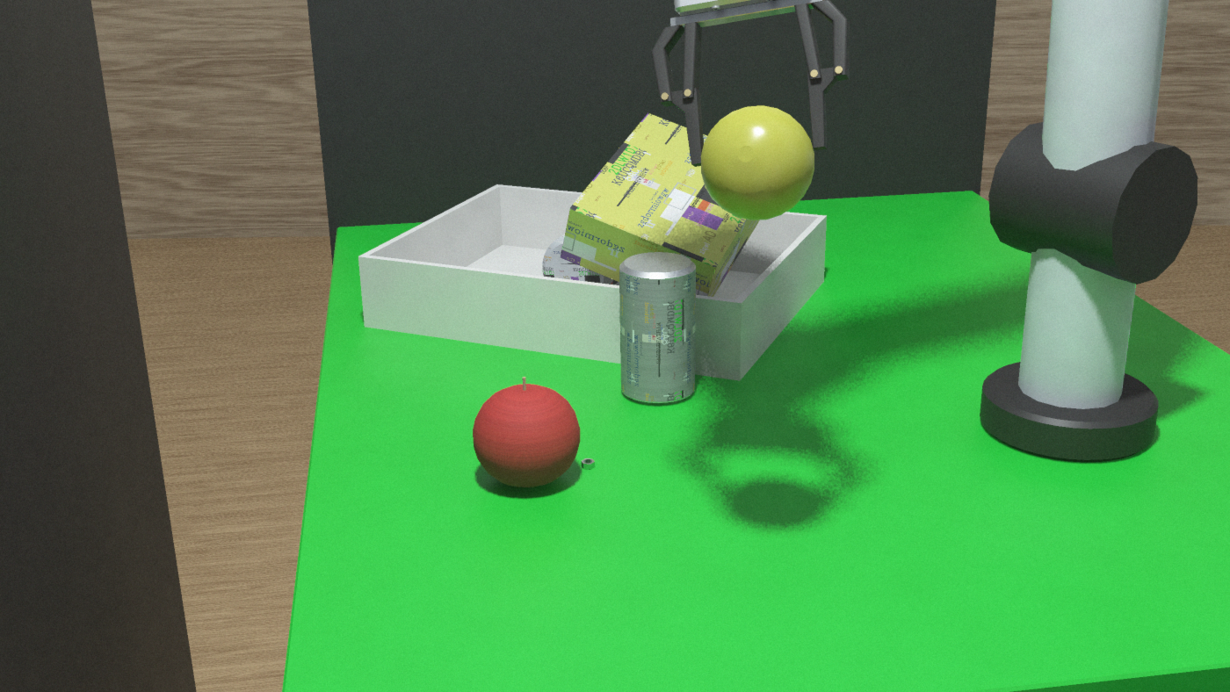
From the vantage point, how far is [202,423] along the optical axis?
3328mm

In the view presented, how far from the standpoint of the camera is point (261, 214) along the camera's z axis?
4778mm

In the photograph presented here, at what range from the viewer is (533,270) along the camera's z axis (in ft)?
5.036

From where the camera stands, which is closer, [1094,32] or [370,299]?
[1094,32]

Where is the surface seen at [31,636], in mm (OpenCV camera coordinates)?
(-512, 255, 1191)

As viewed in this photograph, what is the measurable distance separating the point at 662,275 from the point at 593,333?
0.515 feet

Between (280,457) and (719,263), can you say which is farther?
(280,457)

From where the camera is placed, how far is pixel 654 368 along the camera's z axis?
117.1 cm

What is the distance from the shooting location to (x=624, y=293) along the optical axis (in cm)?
116.5

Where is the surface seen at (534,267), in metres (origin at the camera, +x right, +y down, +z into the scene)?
(-0.092, -0.090, 1.547)

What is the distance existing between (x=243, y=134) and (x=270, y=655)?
2.691 metres

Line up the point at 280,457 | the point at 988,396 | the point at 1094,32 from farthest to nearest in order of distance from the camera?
the point at 280,457 > the point at 988,396 > the point at 1094,32

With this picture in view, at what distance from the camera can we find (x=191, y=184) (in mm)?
4740

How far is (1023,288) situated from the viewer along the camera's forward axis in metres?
1.462

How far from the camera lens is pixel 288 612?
2529 millimetres

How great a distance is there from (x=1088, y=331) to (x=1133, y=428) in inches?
3.37

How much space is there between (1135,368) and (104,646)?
1.082m
